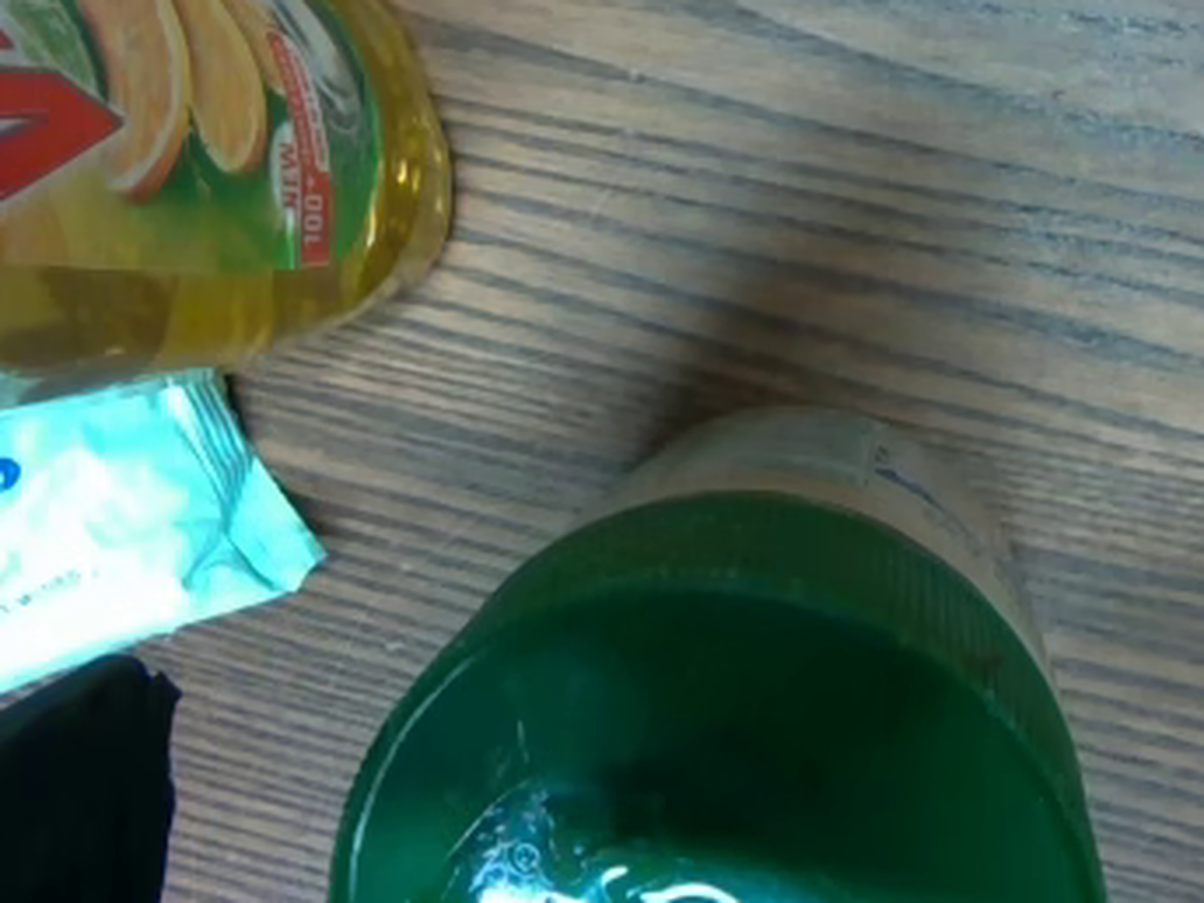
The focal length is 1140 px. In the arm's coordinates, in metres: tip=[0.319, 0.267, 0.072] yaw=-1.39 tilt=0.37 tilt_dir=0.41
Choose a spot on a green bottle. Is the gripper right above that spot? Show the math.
Green bottle: pixel (705, 729)
Where the gripper would land: (764, 722)
Error right in the image ≈ -0.005 m
Error up in the image ≈ 0.002 m
Image right, in the arm's axes = (cos(yaw), sin(yaw)) = (cos(-1.39), sin(-1.39)) = (0.180, -0.984)
Image up, in the arm's axes = (-sin(yaw), cos(yaw)) = (0.984, 0.180)
Move = error right × image right + error up × image up = -0.005 × (0.180, -0.984) + 0.002 × (0.984, 0.180) = (0.001, 0.005) m
New position = tip + move = (0.319, 0.267) + (0.001, 0.005) = (0.320, 0.272) m
Length of the move = √(0.001² + 0.005²) = 0.005 m
Lined up (within 0.02 m)? 0.005 < 0.02, so yes
